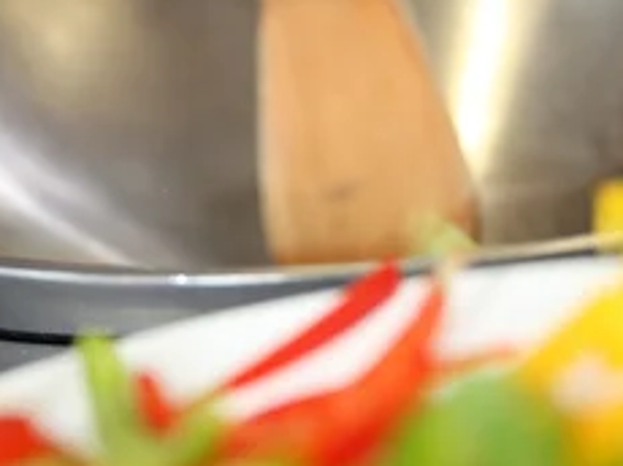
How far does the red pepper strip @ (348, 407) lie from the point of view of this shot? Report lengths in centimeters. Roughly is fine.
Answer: Relative to the camera, the red pepper strip @ (348, 407) sits at a depth of 71 centimeters.
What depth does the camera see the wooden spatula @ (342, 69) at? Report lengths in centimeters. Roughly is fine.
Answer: In camera coordinates, the wooden spatula @ (342, 69) has a depth of 107 centimeters.
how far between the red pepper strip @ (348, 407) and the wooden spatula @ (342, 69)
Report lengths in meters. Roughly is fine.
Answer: As the crow flies, the red pepper strip @ (348, 407) to the wooden spatula @ (342, 69) is 0.37 meters.
